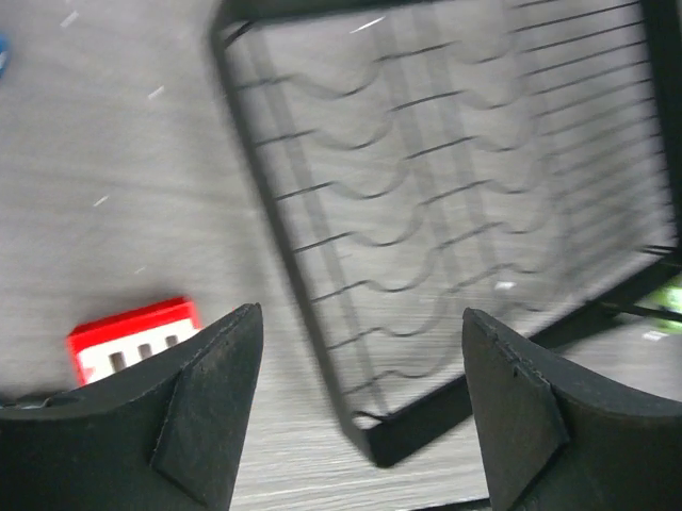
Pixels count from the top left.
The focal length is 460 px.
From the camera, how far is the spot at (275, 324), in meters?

about 0.319 m

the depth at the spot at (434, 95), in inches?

about 14.2 in

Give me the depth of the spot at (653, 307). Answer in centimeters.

about 47.3 cm

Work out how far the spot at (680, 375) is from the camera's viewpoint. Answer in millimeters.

about 510 mm

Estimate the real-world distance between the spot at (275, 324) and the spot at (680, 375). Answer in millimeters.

about 490 mm

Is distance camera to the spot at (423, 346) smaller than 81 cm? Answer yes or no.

yes

